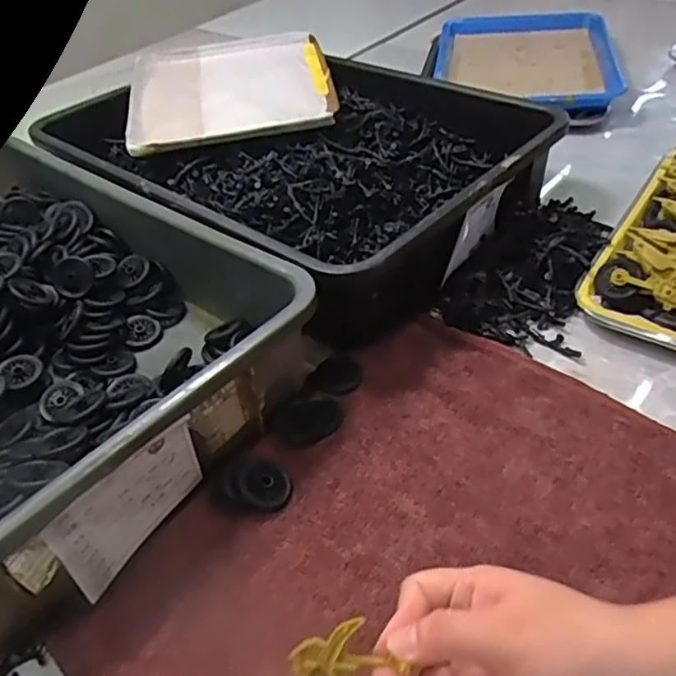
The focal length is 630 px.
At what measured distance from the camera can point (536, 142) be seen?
60.5cm

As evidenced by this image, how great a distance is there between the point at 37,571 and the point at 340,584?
17.2cm

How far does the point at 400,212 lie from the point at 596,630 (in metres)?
0.485

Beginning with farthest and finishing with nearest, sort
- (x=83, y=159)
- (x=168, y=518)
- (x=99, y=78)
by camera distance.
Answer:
(x=99, y=78), (x=83, y=159), (x=168, y=518)

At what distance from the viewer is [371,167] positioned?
0.695 meters

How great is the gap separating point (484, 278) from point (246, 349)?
10.55 inches

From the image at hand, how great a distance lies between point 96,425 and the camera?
1.471 feet

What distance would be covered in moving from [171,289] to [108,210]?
98 millimetres

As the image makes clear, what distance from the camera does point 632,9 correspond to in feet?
4.068

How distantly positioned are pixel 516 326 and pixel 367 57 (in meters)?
0.791

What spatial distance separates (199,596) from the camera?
0.391 m

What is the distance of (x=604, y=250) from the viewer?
0.600m

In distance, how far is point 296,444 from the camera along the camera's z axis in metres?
0.468

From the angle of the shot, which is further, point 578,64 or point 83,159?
point 578,64

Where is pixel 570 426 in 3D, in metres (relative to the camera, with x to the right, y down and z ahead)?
(0.173, 0.066, 0.466)

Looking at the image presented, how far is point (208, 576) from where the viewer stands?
1.310ft

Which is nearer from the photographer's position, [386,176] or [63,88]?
[386,176]

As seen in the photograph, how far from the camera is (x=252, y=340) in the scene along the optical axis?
43.0 cm

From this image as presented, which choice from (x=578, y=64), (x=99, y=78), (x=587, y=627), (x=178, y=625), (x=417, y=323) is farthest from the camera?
(x=99, y=78)

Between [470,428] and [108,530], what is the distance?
0.853ft

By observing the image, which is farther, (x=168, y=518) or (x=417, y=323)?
(x=417, y=323)

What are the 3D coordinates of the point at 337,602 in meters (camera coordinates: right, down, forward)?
(0.000, 0.159, 0.377)

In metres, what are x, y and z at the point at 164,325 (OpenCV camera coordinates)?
(-0.163, -0.012, 0.588)
